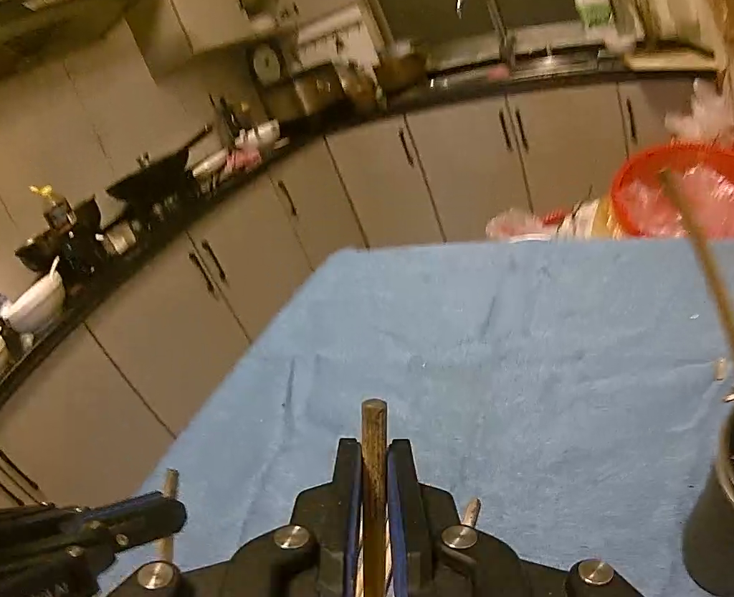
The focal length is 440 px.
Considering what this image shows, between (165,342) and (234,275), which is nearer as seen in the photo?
(165,342)

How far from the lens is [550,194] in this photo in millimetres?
1390

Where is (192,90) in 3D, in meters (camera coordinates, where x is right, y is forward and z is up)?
(-0.772, 1.710, 0.942)

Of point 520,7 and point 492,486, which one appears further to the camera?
point 520,7

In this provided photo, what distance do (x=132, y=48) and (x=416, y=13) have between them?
4.119 ft

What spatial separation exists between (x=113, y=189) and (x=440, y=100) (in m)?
1.127

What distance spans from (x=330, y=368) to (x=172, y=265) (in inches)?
32.65

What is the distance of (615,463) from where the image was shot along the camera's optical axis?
0.829 feet

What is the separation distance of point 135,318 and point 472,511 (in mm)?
990

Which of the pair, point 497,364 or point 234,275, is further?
point 234,275

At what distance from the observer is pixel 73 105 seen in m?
1.251

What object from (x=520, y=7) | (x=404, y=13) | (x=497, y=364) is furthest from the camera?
(x=404, y=13)

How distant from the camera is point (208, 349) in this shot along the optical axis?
1.199 meters

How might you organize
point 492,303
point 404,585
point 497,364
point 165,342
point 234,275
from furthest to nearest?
point 234,275 > point 165,342 > point 492,303 > point 497,364 > point 404,585

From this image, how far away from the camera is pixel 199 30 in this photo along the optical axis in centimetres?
139.6

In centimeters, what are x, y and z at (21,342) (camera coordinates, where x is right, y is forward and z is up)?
(-81.6, 80.5, -8.4)

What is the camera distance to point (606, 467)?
0.253 meters

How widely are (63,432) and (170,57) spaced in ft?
4.666

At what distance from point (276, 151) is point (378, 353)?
1.215 m

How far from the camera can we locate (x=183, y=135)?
66.53 inches

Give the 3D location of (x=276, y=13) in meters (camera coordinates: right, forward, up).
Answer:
(-0.452, 1.863, 1.447)

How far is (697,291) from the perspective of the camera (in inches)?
13.77

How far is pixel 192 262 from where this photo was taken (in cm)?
115.9
